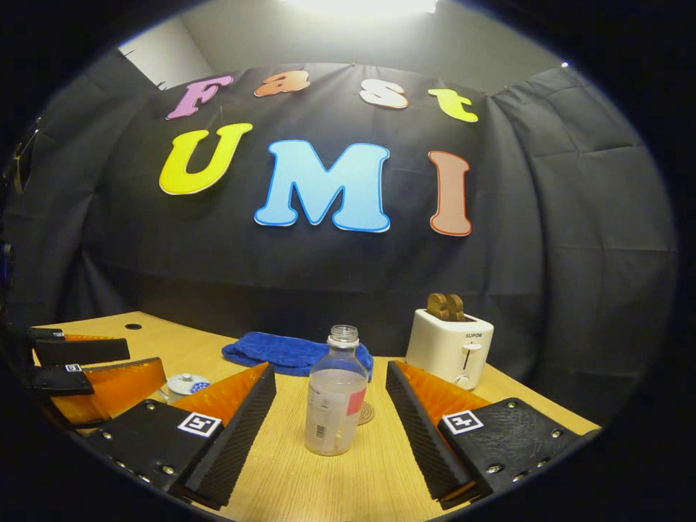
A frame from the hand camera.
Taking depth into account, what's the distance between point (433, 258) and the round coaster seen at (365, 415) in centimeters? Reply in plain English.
Between point (433, 258) and the round coaster seen at (365, 415), the distance is 47.4 cm.
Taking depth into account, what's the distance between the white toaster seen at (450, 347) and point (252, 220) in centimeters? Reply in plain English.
Between the white toaster seen at (450, 347) and point (252, 220), the distance is 56.4 cm.
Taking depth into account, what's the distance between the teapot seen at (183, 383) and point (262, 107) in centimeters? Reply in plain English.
Between the teapot seen at (183, 383) and point (262, 107), the distance is 95.6 cm.
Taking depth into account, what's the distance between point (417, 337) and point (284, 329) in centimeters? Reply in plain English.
Between point (417, 337) and point (284, 329), the distance is 33.6 cm.
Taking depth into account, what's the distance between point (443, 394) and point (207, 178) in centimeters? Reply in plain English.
Between point (443, 394) and point (207, 178), the distance is 74.5 cm.
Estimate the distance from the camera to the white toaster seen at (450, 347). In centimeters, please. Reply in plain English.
From the look of it, the white toaster seen at (450, 347) is 34.4 cm from the camera.
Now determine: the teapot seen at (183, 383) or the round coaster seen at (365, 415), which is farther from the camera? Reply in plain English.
From the camera's viewpoint, the farther of the teapot seen at (183, 383) and the round coaster seen at (365, 415) is the round coaster.
